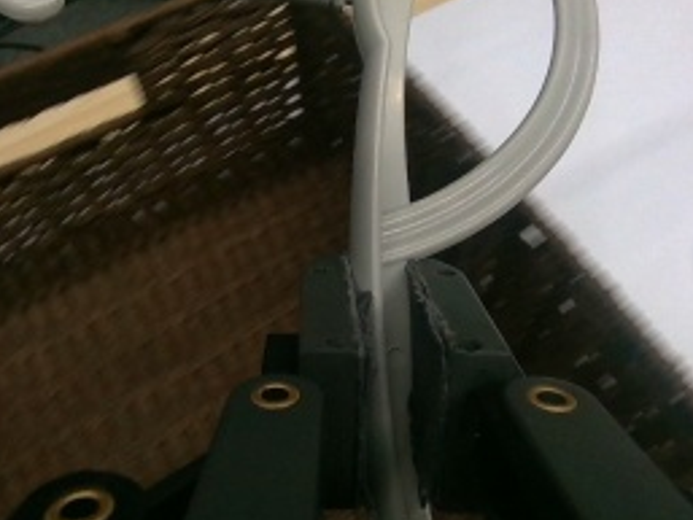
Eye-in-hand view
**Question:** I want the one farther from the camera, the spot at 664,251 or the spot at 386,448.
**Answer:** the spot at 664,251

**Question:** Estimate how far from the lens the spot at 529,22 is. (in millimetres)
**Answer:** 434 millimeters

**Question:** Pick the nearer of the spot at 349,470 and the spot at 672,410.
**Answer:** the spot at 349,470

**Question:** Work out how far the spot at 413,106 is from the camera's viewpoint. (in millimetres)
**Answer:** 244 millimeters

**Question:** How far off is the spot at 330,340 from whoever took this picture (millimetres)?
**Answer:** 80 millimeters

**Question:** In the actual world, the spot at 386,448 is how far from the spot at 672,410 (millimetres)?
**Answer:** 134 millimeters

